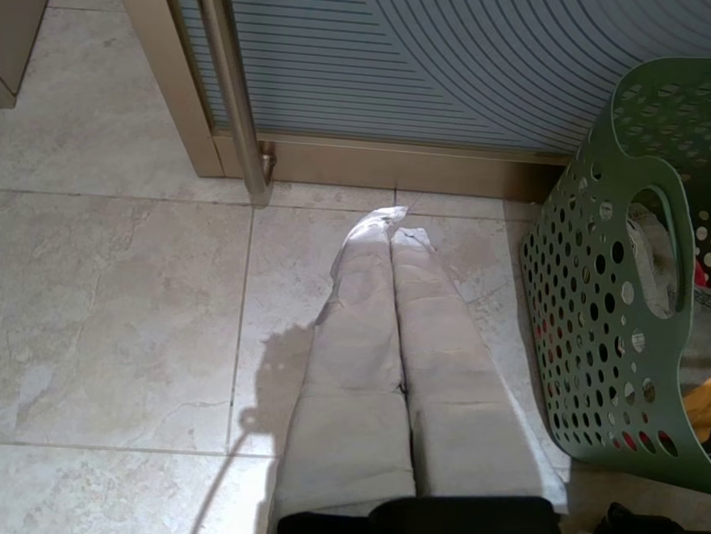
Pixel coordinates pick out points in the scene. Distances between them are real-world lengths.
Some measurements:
From the spot at pixel [666, 38], how far is the spot at pixel [564, 435]? Reply in plain English.

The straight-line distance between the spot at pixel [666, 38] and the spot at pixel [564, 435] is 42.7 cm.

nearer the camera? the spot at pixel [133, 143] or the spot at pixel [564, 435]
Reply in plain English.

Looking at the spot at pixel [133, 143] and the spot at pixel [564, 435], the camera sits closer to the spot at pixel [564, 435].

Kindly provide the distance between the spot at pixel [221, 117] and the spot at pixel [591, 338]. Reply in plain English.

Going straight from the spot at pixel [221, 117] to the spot at pixel [591, 338] covers 49.2 cm.

Measure the spot at pixel [133, 143] to the spot at pixel [63, 149], straight line. Reply in plain English.

A straight line from the spot at pixel [133, 143] to the spot at pixel [63, 149] would be 9.9 cm long.

Depth of the spot at pixel [63, 149] from the viewer? Reply in plain English.

Seen from the camera, the spot at pixel [63, 149] lies at a depth of 74.4 cm.

How far away does the spot at pixel [591, 338] sit from the point where this was shot? Reply in plain English.

The z-distance from the camera to the spot at pixel [591, 338] is 52.0 cm.

quick q: the spot at pixel [221, 117] under 40 cm from the cam? (yes/no)

No

